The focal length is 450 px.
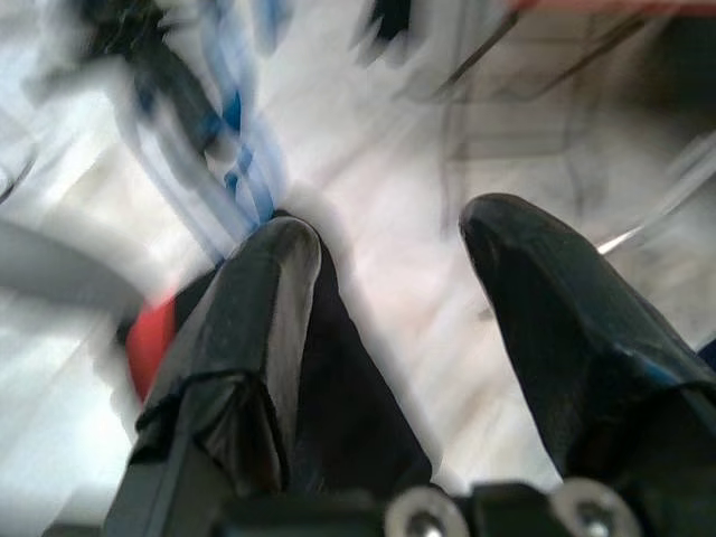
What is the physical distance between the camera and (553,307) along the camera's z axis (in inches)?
2.63

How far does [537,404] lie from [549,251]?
0.028m

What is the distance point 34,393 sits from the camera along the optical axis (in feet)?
2.844

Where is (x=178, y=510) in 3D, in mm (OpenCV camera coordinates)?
(-28, 37, 67)

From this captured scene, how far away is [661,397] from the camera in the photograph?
0.071 m

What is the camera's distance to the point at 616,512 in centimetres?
5.9

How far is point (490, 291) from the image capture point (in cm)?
9.1

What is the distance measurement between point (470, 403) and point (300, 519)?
3.054ft

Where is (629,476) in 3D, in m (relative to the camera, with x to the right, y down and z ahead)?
(0.040, 0.032, 0.067)

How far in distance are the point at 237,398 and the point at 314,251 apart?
0.038 m

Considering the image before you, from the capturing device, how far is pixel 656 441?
71 mm

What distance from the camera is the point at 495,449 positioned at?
2.900 feet

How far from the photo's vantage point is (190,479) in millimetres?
70

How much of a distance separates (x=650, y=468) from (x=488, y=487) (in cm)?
2.5

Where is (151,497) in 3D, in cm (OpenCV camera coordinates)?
(-3.2, 3.6, 6.8)

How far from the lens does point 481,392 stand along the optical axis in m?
0.938

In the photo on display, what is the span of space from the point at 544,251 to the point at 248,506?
0.187 feet
